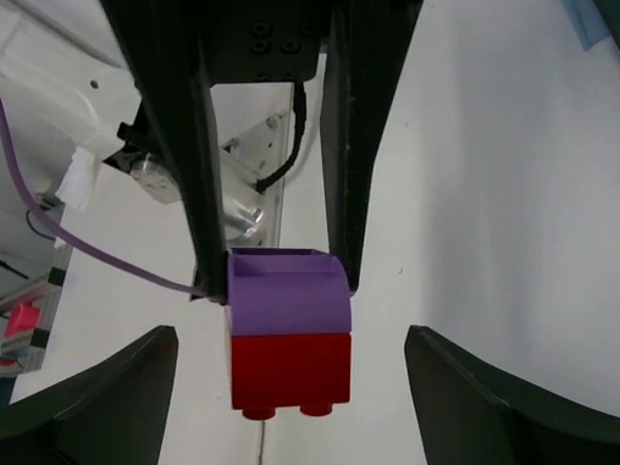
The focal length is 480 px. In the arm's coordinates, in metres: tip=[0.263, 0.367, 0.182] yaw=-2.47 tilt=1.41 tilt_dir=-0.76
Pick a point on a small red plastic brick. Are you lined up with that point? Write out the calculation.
Small red plastic brick: at (278, 370)
Going straight down, the gripper lands at: (508, 427)
Gap right in the picture ≈ 0.010 m (as if seen from straight overhead; perspective puts the point's pixel left of the landing spot)
Gap up in the picture ≈ -0.016 m (as if seen from straight overhead; perspective puts the point's pixel above the landing spot)
Picture right, in the arm's axes = (cos(yaw), sin(yaw)) = (cos(-2.47), sin(-2.47)) = (-0.783, -0.622)
Picture up, in the arm's axes = (-sin(yaw), cos(yaw)) = (0.622, -0.783)
Move = gap right × picture right + gap up × picture up = 0.010 × (-0.783, -0.622) + (-0.016) × (0.622, -0.783) = (-0.018, 0.006) m
New position = tip + move = (0.263, 0.367) + (-0.018, 0.006) = (0.245, 0.373) m
Distance to move = √((-0.018)² + 0.006²) = 0.019 m
Lined up (within 0.02 m)? 0.019 < 0.02, so yes
